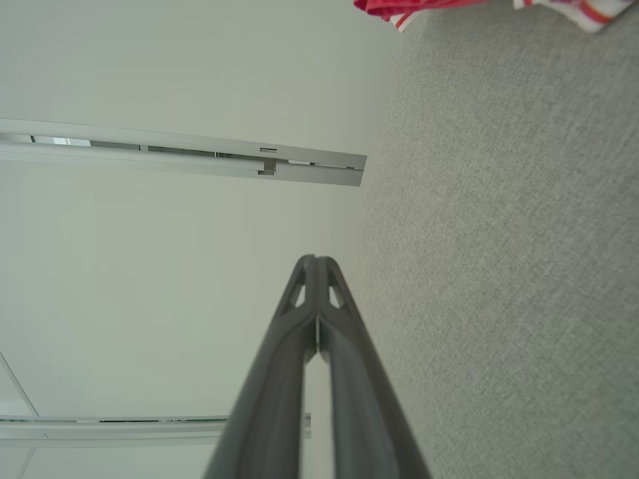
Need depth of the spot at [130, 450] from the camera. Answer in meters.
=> 1.08
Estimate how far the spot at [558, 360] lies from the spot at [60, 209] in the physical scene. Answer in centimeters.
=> 88
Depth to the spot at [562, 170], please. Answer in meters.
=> 0.14
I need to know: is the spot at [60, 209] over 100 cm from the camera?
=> no
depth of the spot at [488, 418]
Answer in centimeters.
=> 18
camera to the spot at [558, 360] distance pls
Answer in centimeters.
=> 14
